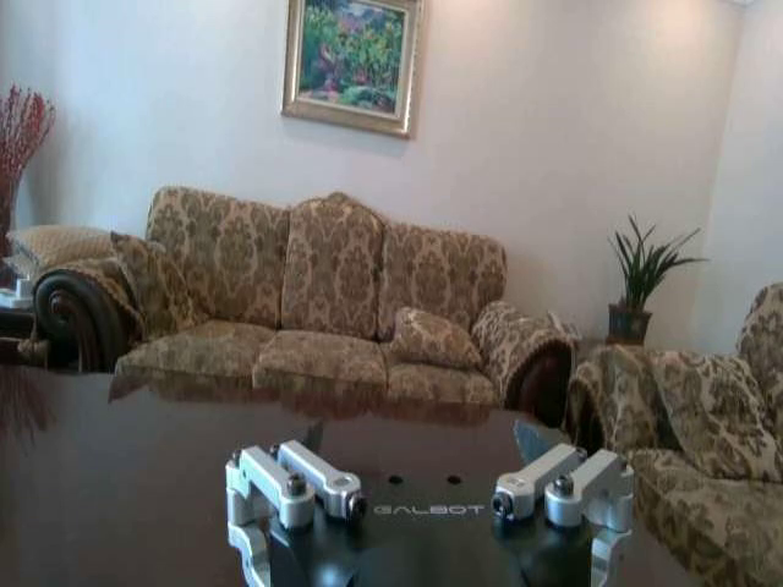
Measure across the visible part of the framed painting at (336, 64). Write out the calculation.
True span ≈ 78.6 cm
Edge pixels: (286, 61), (415, 69)
Span in the image = √((415 - 286)² + (69 - 61)²) = 129 px
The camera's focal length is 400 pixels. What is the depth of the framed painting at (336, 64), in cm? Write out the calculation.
Depth = focal length · true span / span in the image = 400 · 78.6 / 129 = 243.7 cm
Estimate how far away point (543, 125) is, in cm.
264.1
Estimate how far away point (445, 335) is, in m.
1.959
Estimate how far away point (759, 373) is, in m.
1.525
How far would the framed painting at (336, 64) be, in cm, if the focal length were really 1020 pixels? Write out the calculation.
Depth = focal length · true span / span in the image = 1020 · 78.6 / 129 = 621.5 cm
